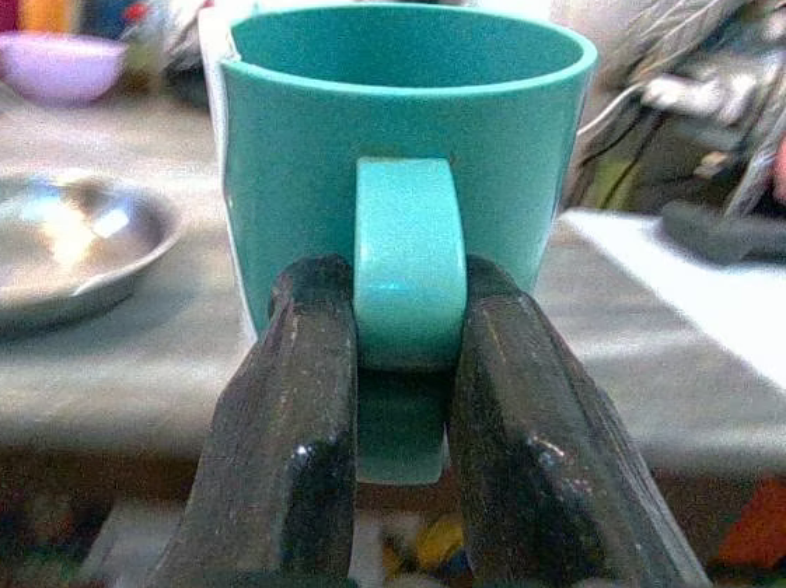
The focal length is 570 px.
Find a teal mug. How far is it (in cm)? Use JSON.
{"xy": [398, 135], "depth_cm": 8.6}
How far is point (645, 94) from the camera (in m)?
0.687
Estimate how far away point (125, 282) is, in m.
0.267
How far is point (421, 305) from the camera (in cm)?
7.1
